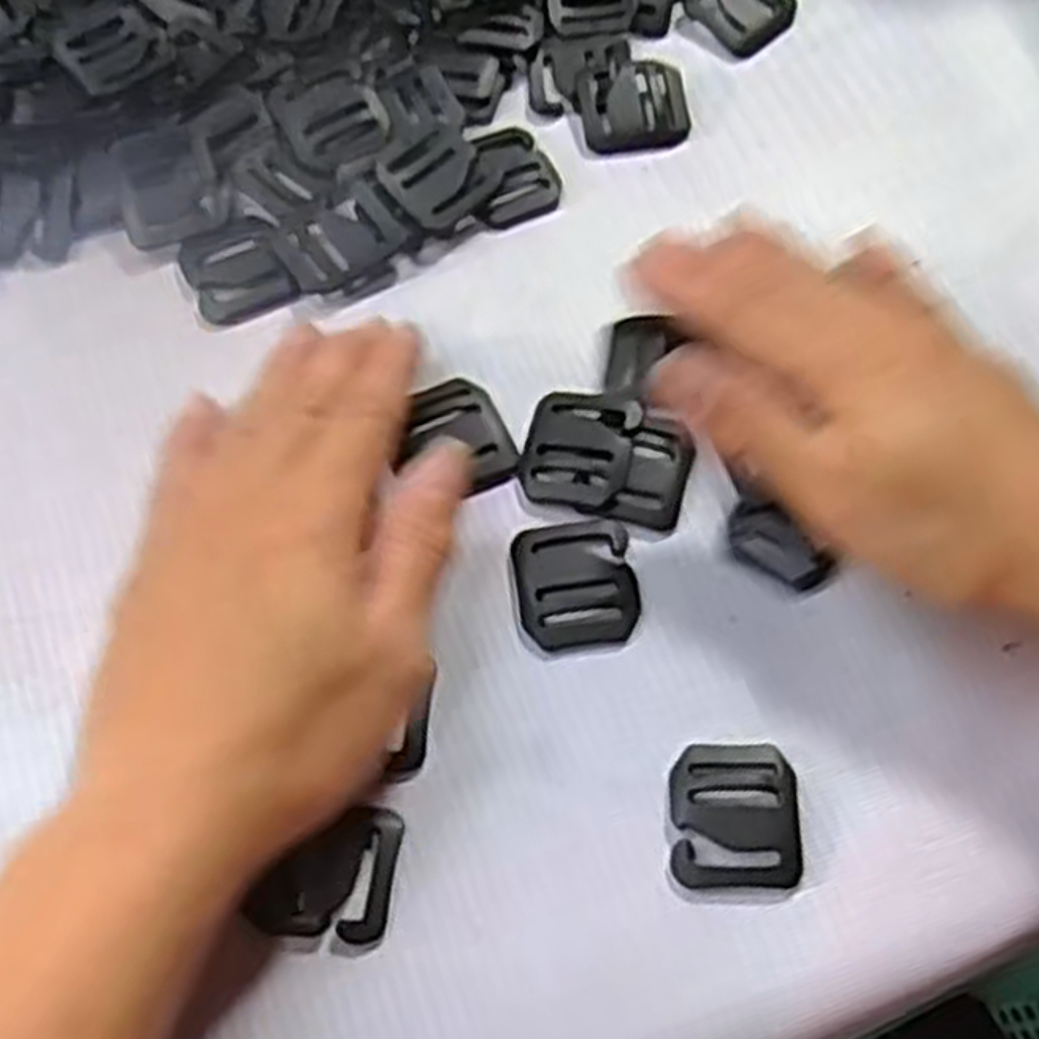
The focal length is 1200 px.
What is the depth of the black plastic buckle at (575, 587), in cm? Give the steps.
Edge pixels: (566, 523), (586, 649)
Real size ≈ 3.3 cm
Apparent size = √((586 − 566)² + (649 − 523)²) = 128 px
Depth = focal length × real size ÷ apparent size = 1200 × 3.3 ÷ 128 = 30.9 cm
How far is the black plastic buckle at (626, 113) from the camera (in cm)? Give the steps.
Edge pixels: (575, 108), (688, 108)
Real size ≈ 3.7 cm
Apparent size = 688 − 575 = 113 px
Depth = focal length × real size ÷ apparent size = 1200 × 3.7 ÷ 113 = 39.3 cm
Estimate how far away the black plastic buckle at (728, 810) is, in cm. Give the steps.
Edge pixels: (735, 745), (735, 891)
Real size ≈ 3.5 cm
Apparent size = 891 − 745 = 146 px
Depth = focal length × real size ÷ apparent size = 1200 × 3.5 ÷ 146 = 28.8 cm
